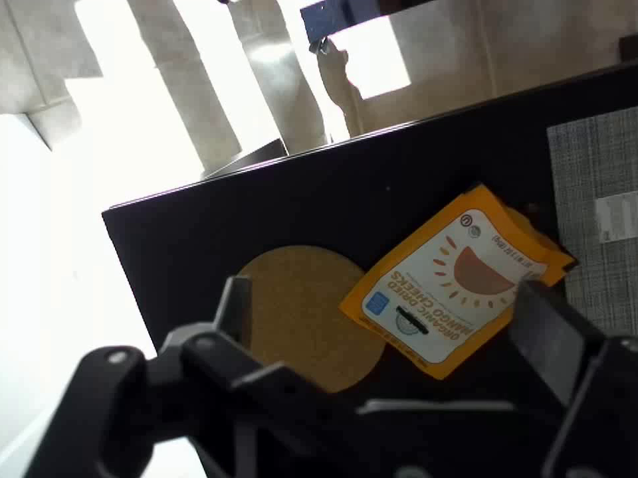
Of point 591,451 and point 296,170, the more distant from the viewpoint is point 296,170.
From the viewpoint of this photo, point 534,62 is 44.5 in away.
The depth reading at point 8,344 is 36.9 in.
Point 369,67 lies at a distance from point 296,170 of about 30.6 in.
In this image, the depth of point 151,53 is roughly 47.8 in.
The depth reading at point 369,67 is 46.2 in.
